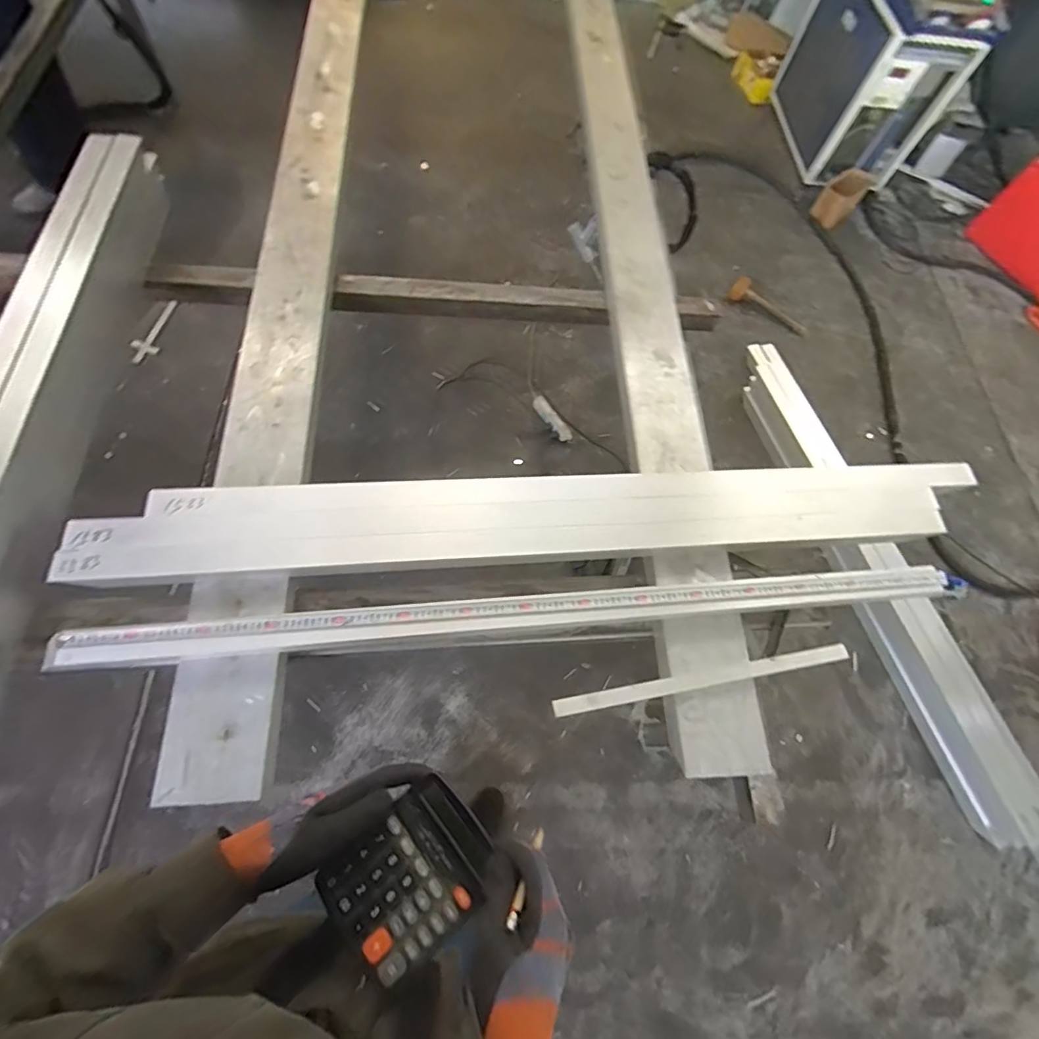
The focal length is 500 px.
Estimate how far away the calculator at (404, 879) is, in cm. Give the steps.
Edges: (338, 934), (473, 815)
Physical size ≈ 15.9 cm
Size in the image = √((473 - 338)² + (934 - 815)²) = 180 px
Distance from the camera = focal length · physical size / size in the image = 500 · 15.9 / 180 = 44.2 cm
